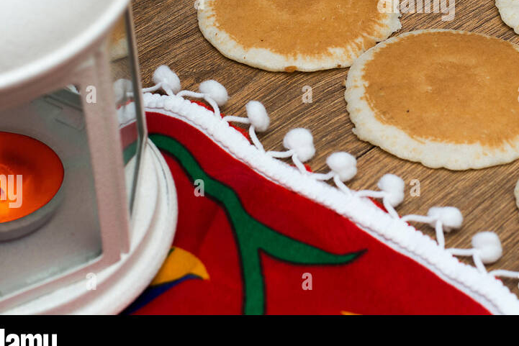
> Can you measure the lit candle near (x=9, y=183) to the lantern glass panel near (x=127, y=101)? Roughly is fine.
About 5cm, straight-line.
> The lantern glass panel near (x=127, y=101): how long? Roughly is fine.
6cm end to end.
